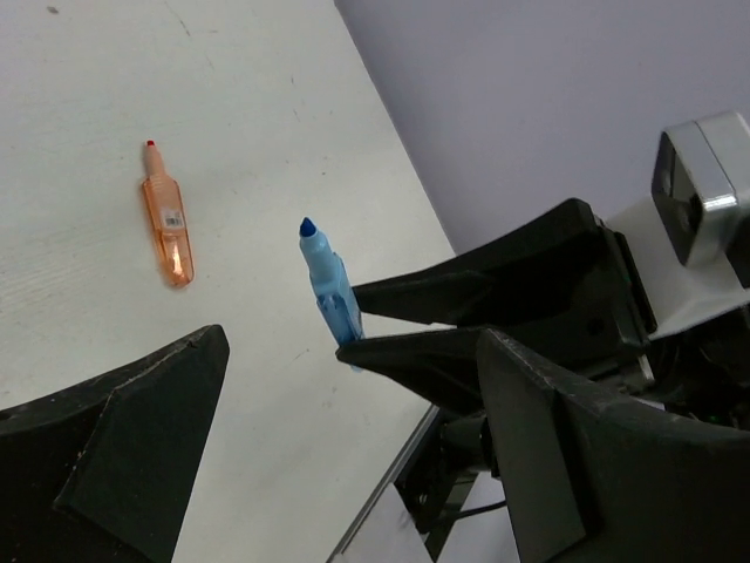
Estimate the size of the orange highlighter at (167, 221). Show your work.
Real size: about 11.7 cm
Edge pixels: (150, 140), (182, 286)
Size in pixels = sqrt((182 - 150)^2 + (286 - 140)^2) = 149 px
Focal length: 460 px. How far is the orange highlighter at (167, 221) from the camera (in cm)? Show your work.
Depth = focal length * real size / size in pixels = 460 * 11.7 / 149 = 36.1 cm
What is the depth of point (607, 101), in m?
0.566
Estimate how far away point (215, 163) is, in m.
0.407
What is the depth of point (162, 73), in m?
0.388
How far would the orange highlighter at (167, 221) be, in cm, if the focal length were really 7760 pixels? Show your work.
Depth = focal length * real size / size in pixels = 7760 * 11.7 / 149 = 609.3 cm
